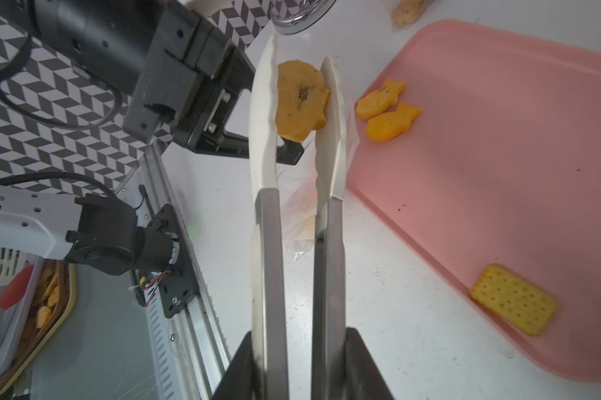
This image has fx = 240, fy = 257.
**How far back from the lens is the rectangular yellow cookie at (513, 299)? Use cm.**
18.6 centimetres

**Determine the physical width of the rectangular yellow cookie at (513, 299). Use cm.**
3.2 centimetres

